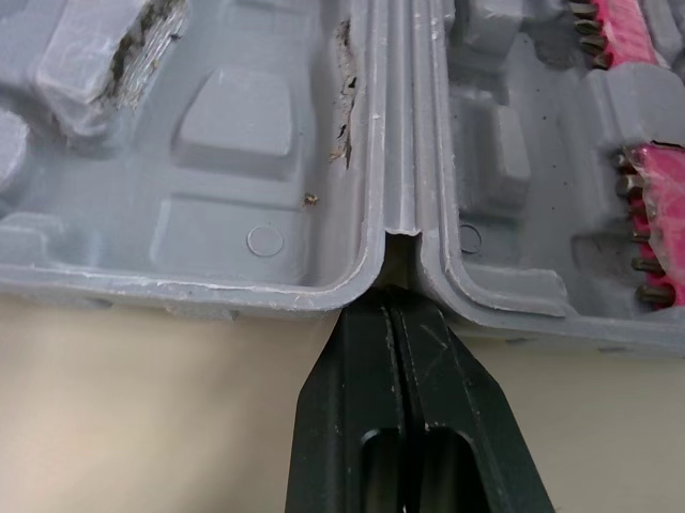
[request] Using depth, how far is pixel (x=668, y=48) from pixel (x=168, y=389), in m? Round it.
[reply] About 0.18 meters, straight-line.
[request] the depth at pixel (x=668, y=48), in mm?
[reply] Looks like 137 millimeters.
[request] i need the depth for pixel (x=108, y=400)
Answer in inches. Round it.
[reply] About 3 inches.
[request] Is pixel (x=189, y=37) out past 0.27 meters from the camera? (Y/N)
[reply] N
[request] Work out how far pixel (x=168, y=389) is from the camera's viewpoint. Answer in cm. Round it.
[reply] Maybe 9 centimeters.
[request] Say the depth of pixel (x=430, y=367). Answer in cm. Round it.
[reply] It's 6 centimeters away.
